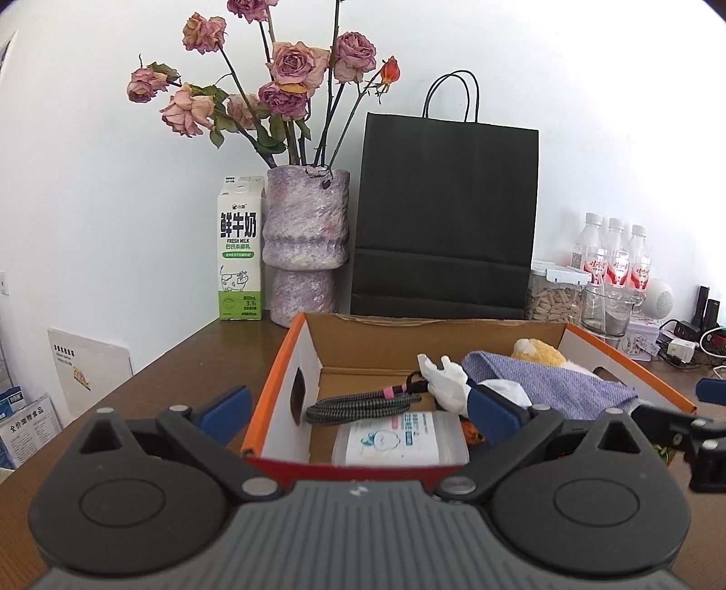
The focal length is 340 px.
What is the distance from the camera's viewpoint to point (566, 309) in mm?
453

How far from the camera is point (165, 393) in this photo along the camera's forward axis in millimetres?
301

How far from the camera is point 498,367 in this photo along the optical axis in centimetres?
25.9

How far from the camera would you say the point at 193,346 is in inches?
16.52

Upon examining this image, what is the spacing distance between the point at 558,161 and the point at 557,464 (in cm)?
61.5

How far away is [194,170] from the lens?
578mm

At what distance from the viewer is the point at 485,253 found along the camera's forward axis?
44.8 centimetres

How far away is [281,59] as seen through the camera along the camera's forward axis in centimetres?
31.2

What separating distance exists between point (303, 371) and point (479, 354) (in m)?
0.16

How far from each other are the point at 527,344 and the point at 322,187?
1.075 ft

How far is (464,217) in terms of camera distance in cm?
44.3

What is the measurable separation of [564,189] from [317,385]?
0.53 metres

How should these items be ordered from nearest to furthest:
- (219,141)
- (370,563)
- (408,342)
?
(370,563), (408,342), (219,141)

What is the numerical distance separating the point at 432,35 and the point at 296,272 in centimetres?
49.8

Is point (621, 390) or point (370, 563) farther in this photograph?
point (621, 390)

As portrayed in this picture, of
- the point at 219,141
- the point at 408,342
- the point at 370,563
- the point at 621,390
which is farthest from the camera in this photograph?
the point at 219,141

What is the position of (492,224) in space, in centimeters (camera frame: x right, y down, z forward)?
(18.3, -11.1, 43.7)

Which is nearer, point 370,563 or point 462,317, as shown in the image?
point 370,563

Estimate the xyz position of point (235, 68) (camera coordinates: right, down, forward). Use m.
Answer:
(-0.244, -0.461, 0.512)

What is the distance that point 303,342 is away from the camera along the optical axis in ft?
1.05

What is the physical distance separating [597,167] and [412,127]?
14.98 inches

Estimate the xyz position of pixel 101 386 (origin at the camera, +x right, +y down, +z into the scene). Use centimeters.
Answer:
(-74.5, 23.7, 74.7)

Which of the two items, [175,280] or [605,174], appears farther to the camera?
[175,280]
